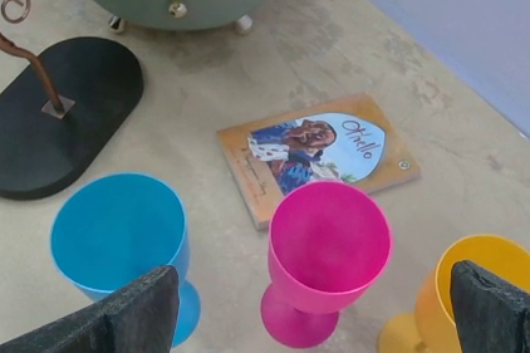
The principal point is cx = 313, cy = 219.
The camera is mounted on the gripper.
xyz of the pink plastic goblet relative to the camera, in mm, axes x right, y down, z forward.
(11, 9, 384)
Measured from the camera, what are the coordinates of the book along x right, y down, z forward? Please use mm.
(34, -90, 566)
